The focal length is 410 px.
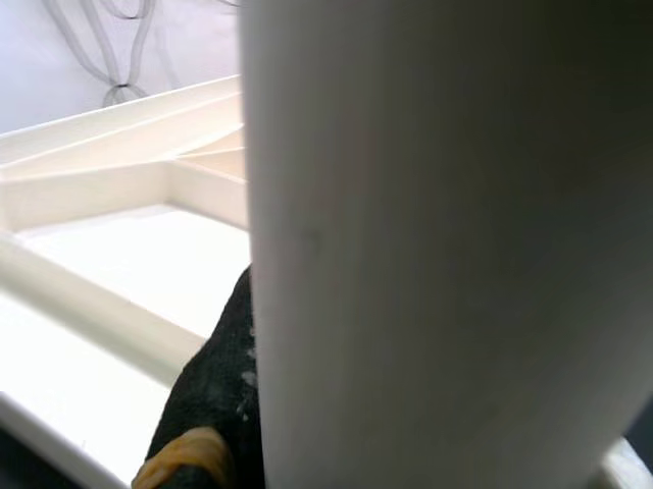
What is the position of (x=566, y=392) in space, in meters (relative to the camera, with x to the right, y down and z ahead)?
(0.038, 0.024, 0.066)

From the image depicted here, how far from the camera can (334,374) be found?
0.065 m

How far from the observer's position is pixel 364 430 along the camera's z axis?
0.066 meters

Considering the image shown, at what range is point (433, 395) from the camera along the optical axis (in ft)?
0.203

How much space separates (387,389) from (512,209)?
1.28 inches

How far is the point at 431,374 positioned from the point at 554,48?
0.145 ft

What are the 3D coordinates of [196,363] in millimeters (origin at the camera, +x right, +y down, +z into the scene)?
(-22, 20, 68)

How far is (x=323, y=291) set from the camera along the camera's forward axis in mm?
61

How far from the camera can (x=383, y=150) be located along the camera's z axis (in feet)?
0.164

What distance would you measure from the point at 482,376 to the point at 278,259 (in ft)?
0.115

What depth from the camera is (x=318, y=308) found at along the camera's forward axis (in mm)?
62

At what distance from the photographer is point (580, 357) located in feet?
0.205

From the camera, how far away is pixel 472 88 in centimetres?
4.5

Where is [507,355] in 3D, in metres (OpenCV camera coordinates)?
(0.026, 0.017, 0.059)

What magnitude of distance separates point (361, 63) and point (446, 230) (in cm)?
2.2

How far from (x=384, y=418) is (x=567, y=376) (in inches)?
1.15

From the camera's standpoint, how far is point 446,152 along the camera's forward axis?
48mm

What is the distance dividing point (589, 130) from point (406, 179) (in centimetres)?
2.1
